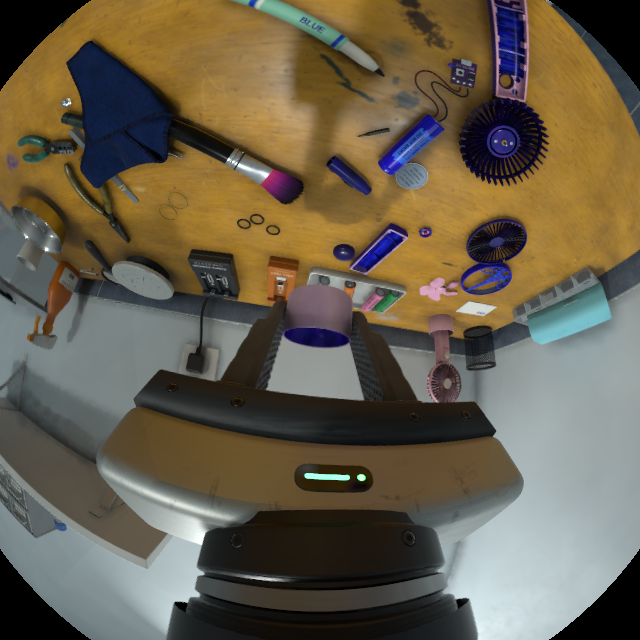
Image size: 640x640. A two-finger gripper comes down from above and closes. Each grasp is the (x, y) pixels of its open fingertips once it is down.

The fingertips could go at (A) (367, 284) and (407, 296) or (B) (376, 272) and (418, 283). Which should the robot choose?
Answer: A

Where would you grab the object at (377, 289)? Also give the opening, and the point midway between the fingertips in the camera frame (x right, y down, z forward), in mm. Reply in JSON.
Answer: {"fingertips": [[361, 291], [398, 303]], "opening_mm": 80, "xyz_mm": [108, -39, 411]}

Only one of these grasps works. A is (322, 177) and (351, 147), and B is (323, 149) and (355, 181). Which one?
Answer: A

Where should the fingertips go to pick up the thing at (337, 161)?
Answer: [[338, 183], [364, 162]]

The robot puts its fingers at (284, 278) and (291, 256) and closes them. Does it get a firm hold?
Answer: Yes

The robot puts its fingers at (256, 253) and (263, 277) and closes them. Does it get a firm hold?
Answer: No

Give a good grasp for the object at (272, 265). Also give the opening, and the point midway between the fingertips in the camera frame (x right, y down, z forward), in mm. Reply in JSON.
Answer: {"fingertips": [[262, 264], [304, 271]], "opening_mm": 64, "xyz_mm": [-55, -79, 350]}

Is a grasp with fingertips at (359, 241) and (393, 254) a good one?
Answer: Yes

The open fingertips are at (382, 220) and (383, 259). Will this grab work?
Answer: No

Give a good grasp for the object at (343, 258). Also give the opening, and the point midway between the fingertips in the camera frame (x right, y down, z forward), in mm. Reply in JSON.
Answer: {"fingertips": [[360, 240], [390, 256]], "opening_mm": 52, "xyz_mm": [72, -92, 291]}

